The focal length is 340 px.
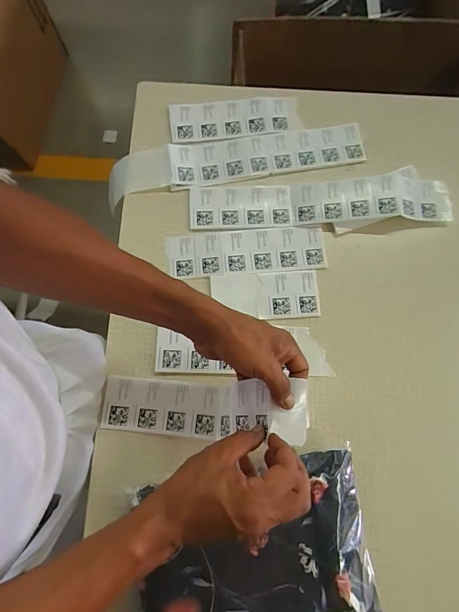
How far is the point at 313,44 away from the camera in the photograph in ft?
2.769

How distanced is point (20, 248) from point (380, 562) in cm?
51.8

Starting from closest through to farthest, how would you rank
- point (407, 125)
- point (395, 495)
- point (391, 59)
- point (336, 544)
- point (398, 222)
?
point (336, 544)
point (395, 495)
point (398, 222)
point (407, 125)
point (391, 59)

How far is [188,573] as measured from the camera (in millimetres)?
353

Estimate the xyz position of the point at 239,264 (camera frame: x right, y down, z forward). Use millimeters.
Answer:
(15, -59, 486)

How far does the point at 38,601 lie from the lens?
230 mm

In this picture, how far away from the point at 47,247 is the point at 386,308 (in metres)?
0.431

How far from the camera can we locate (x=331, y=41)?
0.833 meters

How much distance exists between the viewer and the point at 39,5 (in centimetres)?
117.2

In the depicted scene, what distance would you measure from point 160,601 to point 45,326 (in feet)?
1.090

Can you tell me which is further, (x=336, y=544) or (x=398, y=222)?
(x=398, y=222)

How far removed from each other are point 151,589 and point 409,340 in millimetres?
432

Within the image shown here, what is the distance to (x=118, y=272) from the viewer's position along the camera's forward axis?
29.6cm

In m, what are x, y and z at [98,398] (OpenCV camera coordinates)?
(-0.162, 0.114, 0.419)

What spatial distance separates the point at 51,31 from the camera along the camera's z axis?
122.0 cm

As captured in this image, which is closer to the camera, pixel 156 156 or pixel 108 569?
pixel 108 569

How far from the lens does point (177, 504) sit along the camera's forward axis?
274 millimetres

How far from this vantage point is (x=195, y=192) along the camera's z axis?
508 millimetres

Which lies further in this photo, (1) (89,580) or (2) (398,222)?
(2) (398,222)

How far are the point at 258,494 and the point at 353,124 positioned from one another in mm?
539

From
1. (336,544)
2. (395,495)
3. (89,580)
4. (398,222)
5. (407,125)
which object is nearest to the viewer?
(89,580)

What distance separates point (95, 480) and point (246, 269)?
337mm

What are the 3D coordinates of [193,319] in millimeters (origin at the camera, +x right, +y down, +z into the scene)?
(-33, 13, 308)
